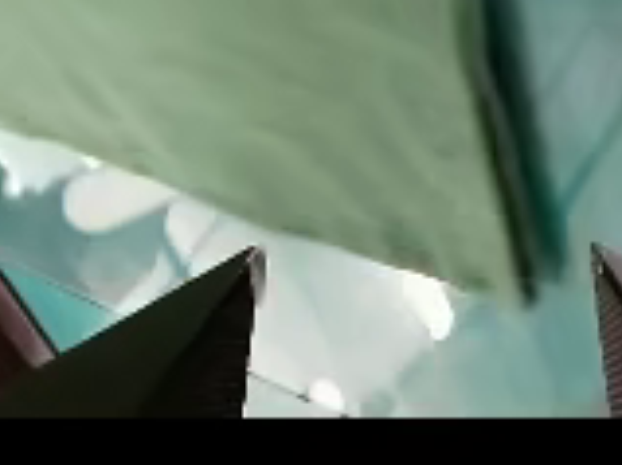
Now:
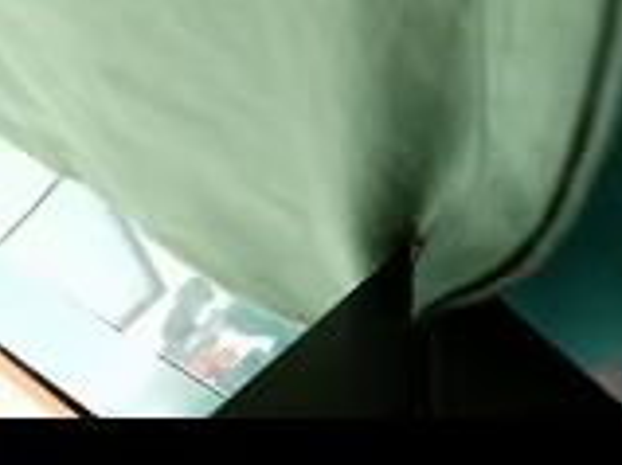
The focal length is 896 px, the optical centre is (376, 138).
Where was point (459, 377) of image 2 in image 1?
on the gripper
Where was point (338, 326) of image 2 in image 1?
on the gripper
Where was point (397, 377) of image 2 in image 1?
on the gripper
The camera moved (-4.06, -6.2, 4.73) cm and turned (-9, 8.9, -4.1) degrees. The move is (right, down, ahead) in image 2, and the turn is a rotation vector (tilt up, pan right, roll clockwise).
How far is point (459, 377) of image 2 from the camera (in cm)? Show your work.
Same point in image 1: it moves with the camera, so can't triangulate
Estimated depth ≈ 11.6 cm
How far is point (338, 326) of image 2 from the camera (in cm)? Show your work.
Same point in image 1: it moves with the camera, so can't triangulate
Estimated depth ≈ 13.0 cm
